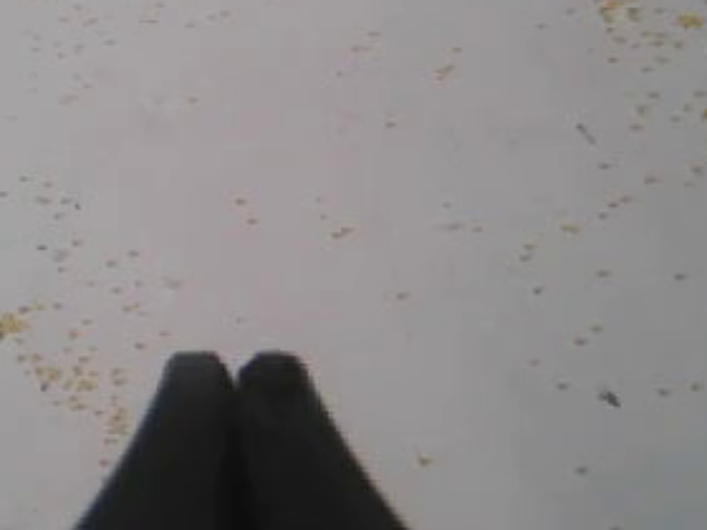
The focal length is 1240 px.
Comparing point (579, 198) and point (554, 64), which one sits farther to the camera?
point (554, 64)

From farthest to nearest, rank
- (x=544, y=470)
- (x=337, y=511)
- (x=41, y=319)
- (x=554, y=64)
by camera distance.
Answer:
1. (x=554, y=64)
2. (x=41, y=319)
3. (x=544, y=470)
4. (x=337, y=511)

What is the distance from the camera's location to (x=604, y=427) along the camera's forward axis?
0.858 ft

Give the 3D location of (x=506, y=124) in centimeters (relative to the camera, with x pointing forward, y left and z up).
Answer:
(32.1, -3.9, 3.6)

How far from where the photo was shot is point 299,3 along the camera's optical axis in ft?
1.207

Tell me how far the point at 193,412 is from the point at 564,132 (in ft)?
0.747

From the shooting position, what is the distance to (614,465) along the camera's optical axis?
25.6cm

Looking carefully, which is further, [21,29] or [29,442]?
[21,29]

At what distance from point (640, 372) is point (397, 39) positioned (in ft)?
0.413

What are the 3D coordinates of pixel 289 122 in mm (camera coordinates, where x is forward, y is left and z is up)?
(335, 17, 38)

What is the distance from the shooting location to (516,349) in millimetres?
277

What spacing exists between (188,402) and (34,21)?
0.308 metres

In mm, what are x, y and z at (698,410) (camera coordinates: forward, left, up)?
(261, -67, -28)

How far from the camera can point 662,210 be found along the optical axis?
29.6 centimetres

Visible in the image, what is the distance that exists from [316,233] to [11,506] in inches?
3.76

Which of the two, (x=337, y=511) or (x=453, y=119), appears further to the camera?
(x=453, y=119)

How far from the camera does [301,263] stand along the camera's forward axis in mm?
302

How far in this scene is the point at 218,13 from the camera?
1.219ft

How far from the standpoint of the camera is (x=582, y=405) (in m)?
0.266

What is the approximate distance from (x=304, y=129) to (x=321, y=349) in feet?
0.240

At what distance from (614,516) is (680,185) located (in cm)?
8.7

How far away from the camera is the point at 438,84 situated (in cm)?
33.5

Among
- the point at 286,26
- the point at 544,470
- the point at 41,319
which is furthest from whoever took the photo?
the point at 286,26
